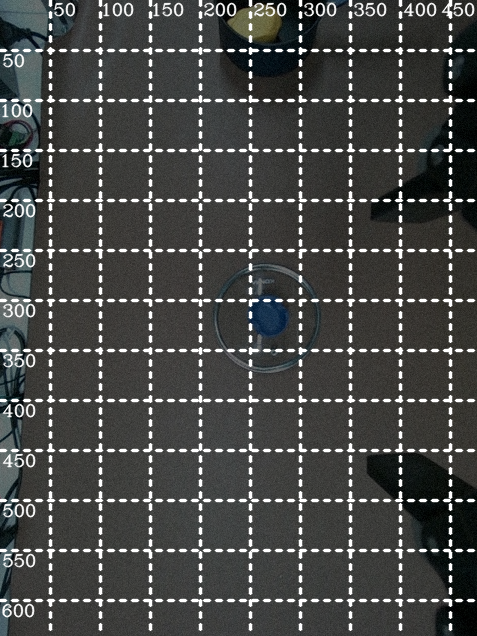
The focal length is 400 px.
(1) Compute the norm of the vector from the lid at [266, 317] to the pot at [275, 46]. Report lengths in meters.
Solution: 0.402 meters.
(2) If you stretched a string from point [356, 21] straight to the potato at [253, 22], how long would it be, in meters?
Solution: 0.183 meters.
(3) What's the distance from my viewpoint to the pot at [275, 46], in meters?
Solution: 0.572 meters.
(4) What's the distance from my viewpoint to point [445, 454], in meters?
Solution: 0.620 meters.
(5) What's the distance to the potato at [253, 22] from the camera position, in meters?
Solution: 0.606 meters.
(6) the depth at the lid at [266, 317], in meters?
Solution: 0.581 meters.
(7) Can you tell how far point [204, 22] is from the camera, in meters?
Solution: 0.656 meters.
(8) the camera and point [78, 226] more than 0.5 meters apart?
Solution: Yes.
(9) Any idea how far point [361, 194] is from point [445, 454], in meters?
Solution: 0.440 meters.
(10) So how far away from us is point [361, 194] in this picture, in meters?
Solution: 0.638 meters.
